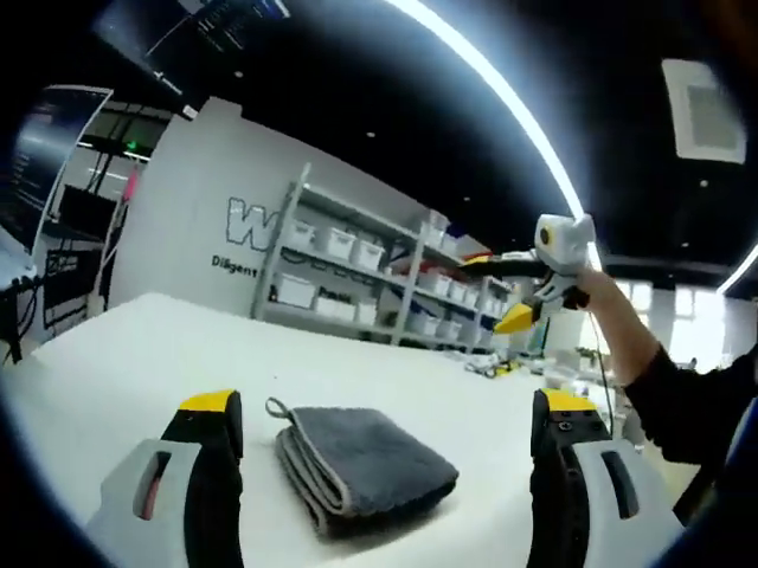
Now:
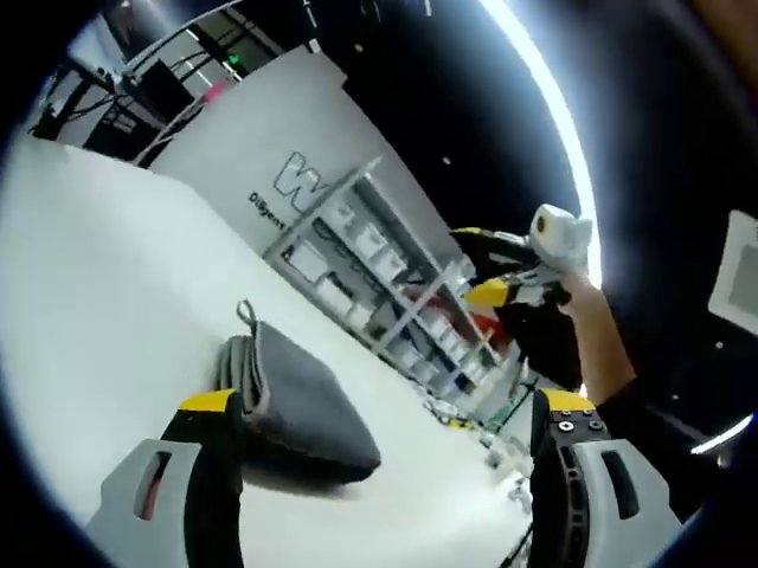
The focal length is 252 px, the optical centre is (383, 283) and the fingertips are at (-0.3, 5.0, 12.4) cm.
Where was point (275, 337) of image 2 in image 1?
[317, 416]
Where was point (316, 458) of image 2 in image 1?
[405, 503]
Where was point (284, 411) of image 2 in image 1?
[363, 488]
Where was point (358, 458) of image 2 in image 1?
[438, 481]
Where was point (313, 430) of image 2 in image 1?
[392, 484]
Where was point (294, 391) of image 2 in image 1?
[358, 459]
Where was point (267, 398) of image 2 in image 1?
[345, 489]
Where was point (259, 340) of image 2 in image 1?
[302, 426]
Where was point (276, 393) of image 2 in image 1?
[348, 475]
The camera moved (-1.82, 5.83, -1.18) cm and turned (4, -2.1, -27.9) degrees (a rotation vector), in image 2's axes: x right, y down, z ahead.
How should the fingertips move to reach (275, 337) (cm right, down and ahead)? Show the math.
Match in image 1: (317, 416)
Lens distortion: too large to triangulate
Depth: about 27.8 cm
Right of the camera: about -13.0 cm
Down from the camera: about 6.6 cm
Offset = (right, down, depth) - fingertips = (-13.0, 6.6, 27.8) - (-0.3, 5.0, 12.4) = (-12.7, 1.6, 15.4) cm
Between the fingers? no
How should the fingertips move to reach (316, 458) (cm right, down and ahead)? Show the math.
Match in image 1: (405, 503)
Lens distortion: too large to triangulate
Depth: about 16.2 cm
Right of the camera: about -5.4 cm
Down from the camera: about 14.2 cm
Offset = (right, down, depth) - fingertips = (-5.4, 14.2, 16.2) - (-0.3, 5.0, 12.4) = (-5.1, 9.2, 3.8) cm
Between the fingers? no
